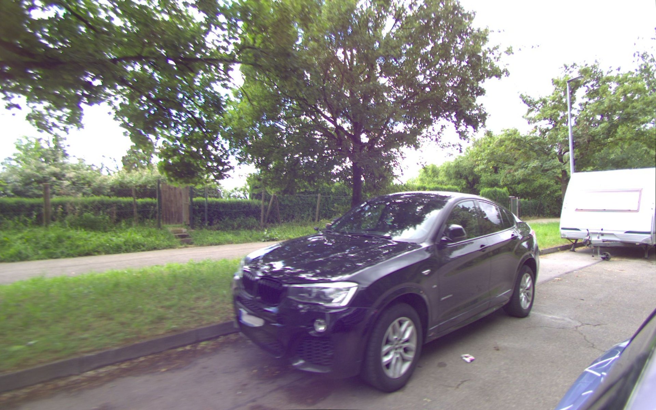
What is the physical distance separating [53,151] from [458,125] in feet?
51.0

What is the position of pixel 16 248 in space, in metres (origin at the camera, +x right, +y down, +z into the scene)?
(-8.34, 1.25, 9.21)

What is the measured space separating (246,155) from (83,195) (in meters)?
8.61

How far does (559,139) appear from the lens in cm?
1697

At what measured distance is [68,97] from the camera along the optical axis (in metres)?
5.91

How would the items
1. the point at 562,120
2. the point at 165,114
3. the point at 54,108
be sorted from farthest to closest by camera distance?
the point at 562,120 → the point at 54,108 → the point at 165,114

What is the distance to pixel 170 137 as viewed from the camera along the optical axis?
7426mm

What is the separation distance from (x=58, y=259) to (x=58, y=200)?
103 inches

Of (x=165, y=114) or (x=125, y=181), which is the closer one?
(x=165, y=114)

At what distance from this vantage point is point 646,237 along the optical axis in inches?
351

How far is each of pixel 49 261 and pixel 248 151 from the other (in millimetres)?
6342

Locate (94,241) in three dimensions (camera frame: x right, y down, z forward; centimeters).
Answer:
(-703, 119, 1041)

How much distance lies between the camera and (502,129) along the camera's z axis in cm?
1761

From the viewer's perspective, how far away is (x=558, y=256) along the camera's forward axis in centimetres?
911

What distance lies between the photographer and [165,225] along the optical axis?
41.3 feet

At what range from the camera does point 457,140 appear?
7.46 meters

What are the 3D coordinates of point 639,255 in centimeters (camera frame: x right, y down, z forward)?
(863, 143, 928)

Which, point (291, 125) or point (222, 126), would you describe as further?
point (291, 125)

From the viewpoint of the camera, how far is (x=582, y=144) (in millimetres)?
17663

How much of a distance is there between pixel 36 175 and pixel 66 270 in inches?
265

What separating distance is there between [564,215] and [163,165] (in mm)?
11445

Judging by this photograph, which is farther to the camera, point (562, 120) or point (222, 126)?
point (562, 120)

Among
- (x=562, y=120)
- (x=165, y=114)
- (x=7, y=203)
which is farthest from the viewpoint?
(x=562, y=120)
